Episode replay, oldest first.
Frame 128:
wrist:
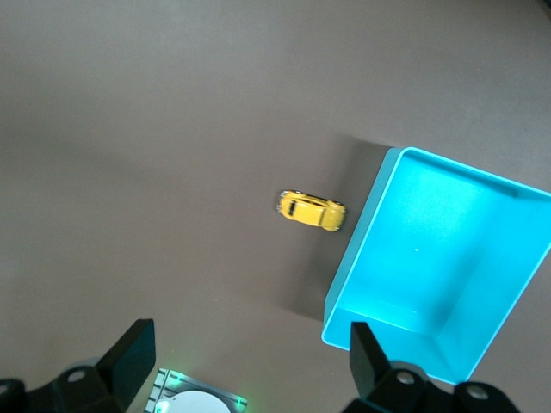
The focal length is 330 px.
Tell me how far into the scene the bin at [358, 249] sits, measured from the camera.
The distance between the lens and the bin at [358, 249] is 45.2 cm.
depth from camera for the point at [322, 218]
The camera is separated from the point at [322, 218] by 53.7 cm.
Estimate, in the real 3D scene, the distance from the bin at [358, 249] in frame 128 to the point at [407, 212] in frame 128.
Taking depth into account, the bin at [358, 249] in frame 128 and the point at [407, 212] in frame 128 are 15.0 cm apart.
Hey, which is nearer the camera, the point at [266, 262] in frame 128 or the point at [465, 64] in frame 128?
Checking the point at [266, 262] in frame 128 against the point at [465, 64] in frame 128, the one with less depth is the point at [465, 64] in frame 128.
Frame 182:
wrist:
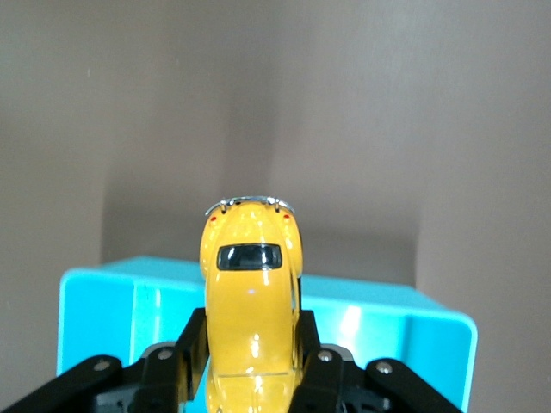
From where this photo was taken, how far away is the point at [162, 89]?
The camera sees the point at [162, 89] at a depth of 34.3 cm.
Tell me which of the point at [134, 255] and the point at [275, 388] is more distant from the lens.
As for the point at [134, 255] and the point at [275, 388], the farther away is the point at [134, 255].
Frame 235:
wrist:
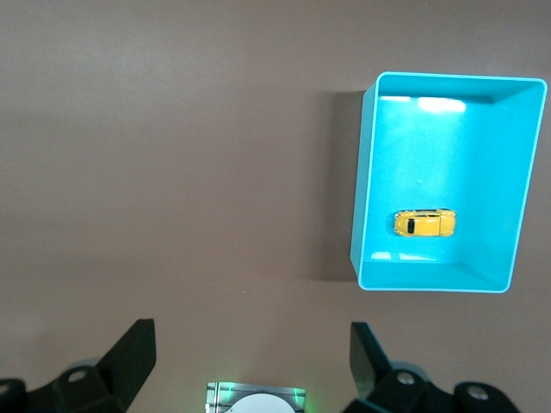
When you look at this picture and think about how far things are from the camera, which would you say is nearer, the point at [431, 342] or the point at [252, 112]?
Between the point at [431, 342] and the point at [252, 112], the lens is nearest to the point at [252, 112].
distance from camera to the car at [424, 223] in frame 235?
In camera coordinates, the car at [424, 223] in frame 235 has a depth of 55.9 cm.
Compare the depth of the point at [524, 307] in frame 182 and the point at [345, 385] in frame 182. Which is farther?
As for the point at [524, 307] in frame 182 and the point at [345, 385] in frame 182, the farther away is the point at [524, 307] in frame 182.
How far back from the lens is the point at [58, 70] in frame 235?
The distance between the lens and the point at [58, 70] in frame 235 is 53.7 cm.
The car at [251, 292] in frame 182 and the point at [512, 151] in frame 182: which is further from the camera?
In terms of distance to the camera, between the car at [251, 292] in frame 182 and the point at [512, 151] in frame 182 the larger belongs to the point at [512, 151] in frame 182.
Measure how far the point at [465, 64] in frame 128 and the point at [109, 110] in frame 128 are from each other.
The segment joining the point at [465, 64] in frame 128 and the point at [109, 110] in frame 128 has a length of 55.4 cm.
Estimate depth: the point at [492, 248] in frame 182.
Along the camera's viewing axis, the point at [492, 248] in frame 182 is 33.3 cm out.
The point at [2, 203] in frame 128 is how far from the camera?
From where the picture was taken, the point at [2, 203] in frame 128 is about 60.2 cm away.
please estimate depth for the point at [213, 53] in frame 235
The point at [213, 53] in frame 235 appears at a camera distance of 53.6 cm.
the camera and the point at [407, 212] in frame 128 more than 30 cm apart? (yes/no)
yes
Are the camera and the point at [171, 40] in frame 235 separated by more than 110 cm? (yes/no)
no
